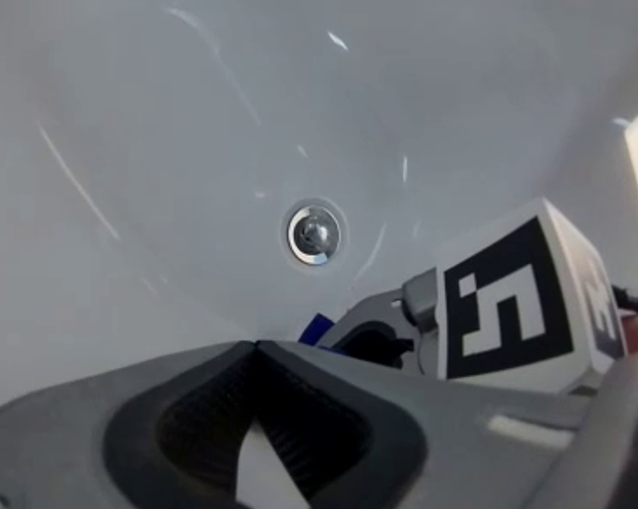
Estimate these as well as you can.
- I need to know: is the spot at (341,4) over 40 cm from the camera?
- No.
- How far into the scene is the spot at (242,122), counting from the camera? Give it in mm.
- 234 mm.
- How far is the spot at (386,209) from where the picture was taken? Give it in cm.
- 32.2 cm.
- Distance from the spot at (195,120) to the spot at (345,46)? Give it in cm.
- 20.0 cm.
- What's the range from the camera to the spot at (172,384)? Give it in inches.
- 2.6 in.
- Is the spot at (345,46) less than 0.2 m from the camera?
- No.
